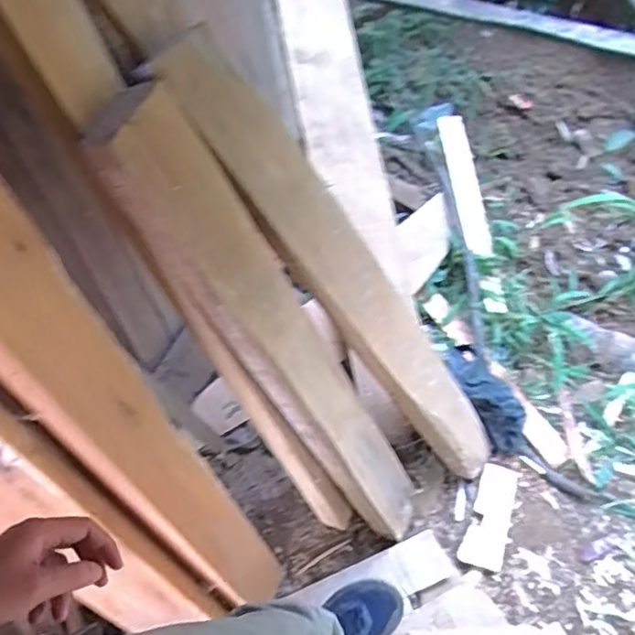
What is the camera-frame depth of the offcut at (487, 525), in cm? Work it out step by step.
Opposite edges: (507, 468), (476, 568)
True size across the view ~ 23.1 cm
Size in the image = sqrt((507 - 476)**2 + (568 - 468)**2) = 105 px
Focal length ~ 610 px
Depth = focal length * true size / size in the image = 610 * 23.1 / 105 = 134.2 cm
